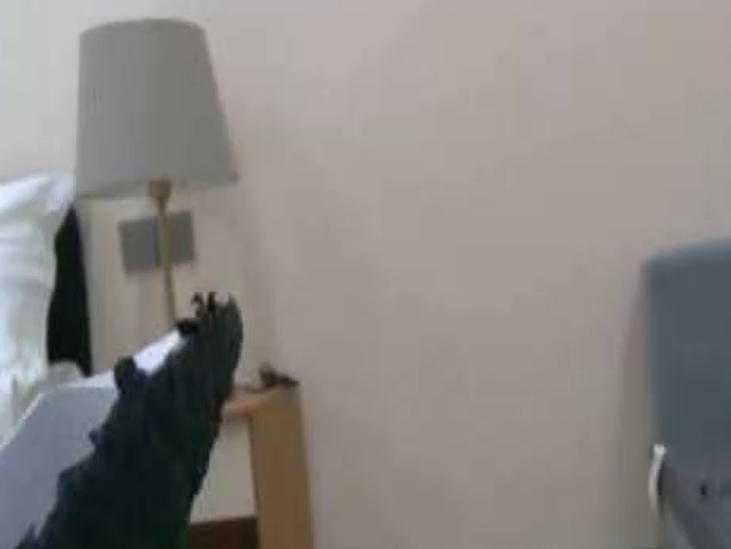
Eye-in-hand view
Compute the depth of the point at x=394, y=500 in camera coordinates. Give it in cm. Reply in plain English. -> From the viewpoint of this photo, the point at x=394, y=500 is 184.1cm away.
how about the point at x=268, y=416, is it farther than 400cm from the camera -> No
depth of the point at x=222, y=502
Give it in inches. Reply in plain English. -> The point at x=222, y=502 has a depth from the camera of 61.8in.
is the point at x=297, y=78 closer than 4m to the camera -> Yes
